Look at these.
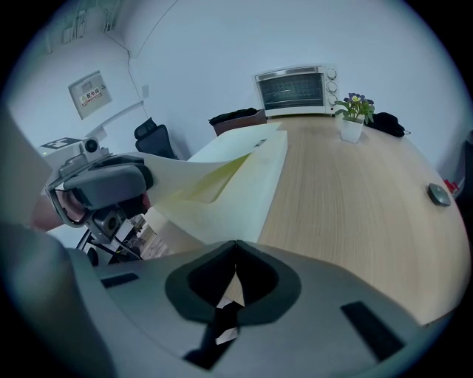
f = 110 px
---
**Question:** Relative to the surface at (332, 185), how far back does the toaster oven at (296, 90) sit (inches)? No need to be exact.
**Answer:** 9 inches

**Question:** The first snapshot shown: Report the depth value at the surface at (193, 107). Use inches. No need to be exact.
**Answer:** 40 inches

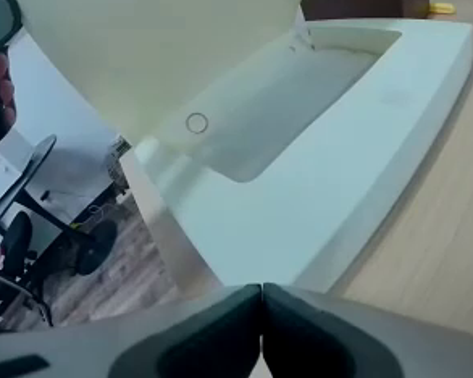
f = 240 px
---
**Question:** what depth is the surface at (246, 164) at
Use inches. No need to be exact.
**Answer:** 10 inches

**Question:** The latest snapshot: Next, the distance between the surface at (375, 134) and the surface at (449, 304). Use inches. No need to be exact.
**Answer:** 4 inches

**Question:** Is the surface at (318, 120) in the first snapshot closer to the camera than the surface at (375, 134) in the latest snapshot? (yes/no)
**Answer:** no

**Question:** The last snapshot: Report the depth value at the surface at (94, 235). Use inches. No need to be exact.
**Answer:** 68 inches

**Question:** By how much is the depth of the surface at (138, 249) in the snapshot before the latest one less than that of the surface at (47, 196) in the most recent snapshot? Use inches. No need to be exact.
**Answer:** 20 inches

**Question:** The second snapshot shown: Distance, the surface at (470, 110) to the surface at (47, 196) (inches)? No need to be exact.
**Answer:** 88 inches

